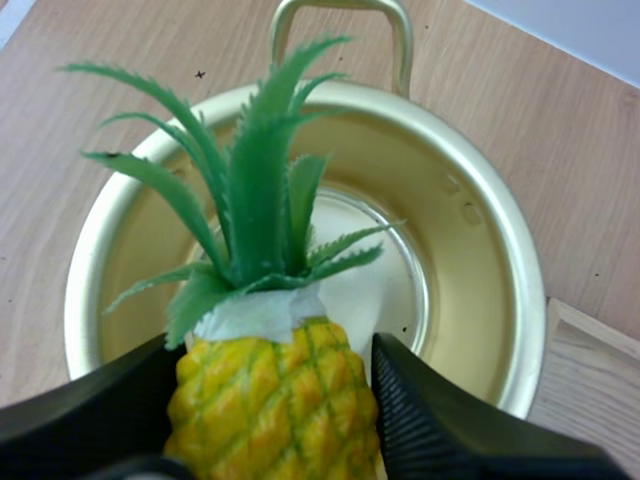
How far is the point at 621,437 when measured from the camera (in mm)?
195

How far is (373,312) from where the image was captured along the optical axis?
0.199 meters

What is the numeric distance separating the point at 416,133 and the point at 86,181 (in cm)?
17.2

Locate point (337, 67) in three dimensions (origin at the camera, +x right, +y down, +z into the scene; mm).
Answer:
(7, -101, 221)

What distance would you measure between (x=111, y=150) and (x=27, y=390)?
0.127 meters

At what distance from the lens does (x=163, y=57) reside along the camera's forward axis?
21.6cm

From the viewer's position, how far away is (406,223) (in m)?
0.194

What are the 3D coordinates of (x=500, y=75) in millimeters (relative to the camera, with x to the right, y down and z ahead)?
(104, -100, 227)

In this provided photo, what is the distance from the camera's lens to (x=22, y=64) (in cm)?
21.0

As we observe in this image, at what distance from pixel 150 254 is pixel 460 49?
0.206 meters

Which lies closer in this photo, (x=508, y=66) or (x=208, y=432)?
(x=208, y=432)

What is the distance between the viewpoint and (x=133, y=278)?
0.491 feet

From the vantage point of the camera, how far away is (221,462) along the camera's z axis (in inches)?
3.37

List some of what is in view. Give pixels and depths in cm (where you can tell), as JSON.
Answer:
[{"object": "pineapple", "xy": [273, 404]}, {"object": "pot", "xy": [479, 241], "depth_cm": 15.2}]

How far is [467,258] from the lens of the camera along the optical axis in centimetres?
16.2

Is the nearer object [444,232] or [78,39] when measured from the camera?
[444,232]

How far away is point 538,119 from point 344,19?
0.128 metres

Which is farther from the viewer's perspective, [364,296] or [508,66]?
[508,66]
